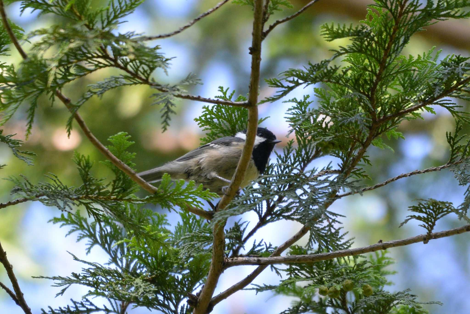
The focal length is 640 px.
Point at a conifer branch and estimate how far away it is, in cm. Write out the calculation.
Pixel: (298, 234)
Edge pixels: (213, 305), (375, 127)
Size in the image = sqrt((375 - 213)^2 + (305 - 127)^2) = 241 px
Physical size: about 16.3 cm
Depth = focal length * physical size / size in the image = 640 * 16.3 / 241 = 43.3 cm
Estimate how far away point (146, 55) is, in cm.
33.6
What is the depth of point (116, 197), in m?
0.400
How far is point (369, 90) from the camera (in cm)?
39.9
